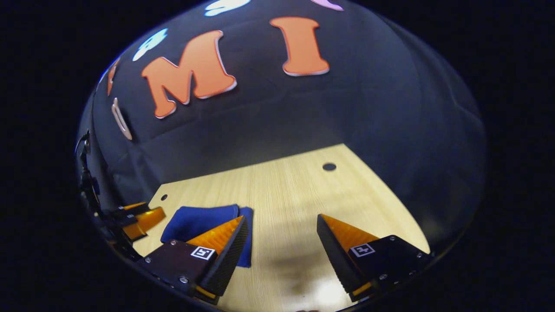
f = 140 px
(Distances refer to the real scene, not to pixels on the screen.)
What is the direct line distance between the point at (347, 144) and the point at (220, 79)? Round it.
My estimate is 60 cm.
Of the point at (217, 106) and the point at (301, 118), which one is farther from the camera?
The point at (301, 118) sits farther back.
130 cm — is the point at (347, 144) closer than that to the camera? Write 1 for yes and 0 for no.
1
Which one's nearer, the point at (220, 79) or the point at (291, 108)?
Closer: the point at (220, 79)
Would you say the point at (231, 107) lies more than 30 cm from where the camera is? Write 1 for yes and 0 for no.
1
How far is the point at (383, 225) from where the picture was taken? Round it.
24 cm, roughly.
